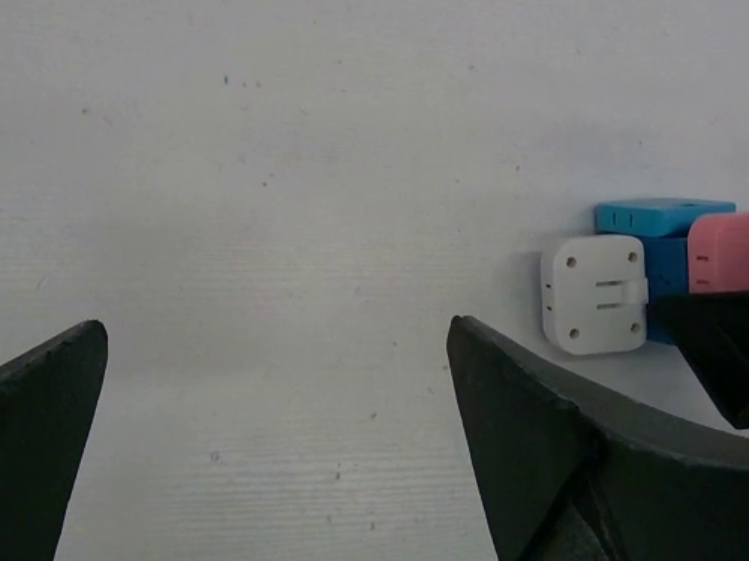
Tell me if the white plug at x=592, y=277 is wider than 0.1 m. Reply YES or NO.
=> NO
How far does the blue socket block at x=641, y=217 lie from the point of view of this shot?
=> Approximately 0.329 m.
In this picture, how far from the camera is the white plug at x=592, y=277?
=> Depth: 0.332 m.
